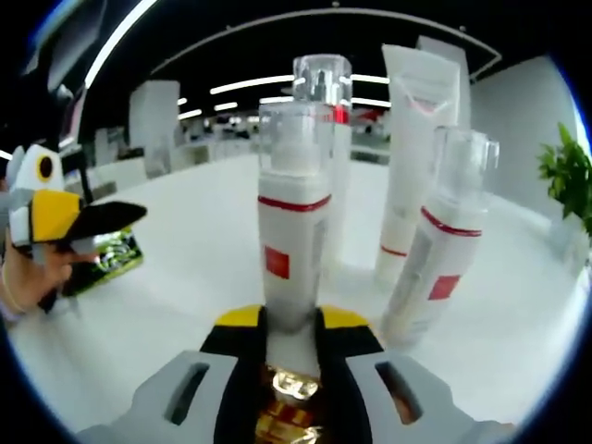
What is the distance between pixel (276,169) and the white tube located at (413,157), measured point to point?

4 in

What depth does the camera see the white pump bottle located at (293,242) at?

3 in

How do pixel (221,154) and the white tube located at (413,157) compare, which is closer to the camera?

the white tube located at (413,157)

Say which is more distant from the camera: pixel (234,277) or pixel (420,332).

pixel (234,277)

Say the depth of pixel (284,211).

3 in

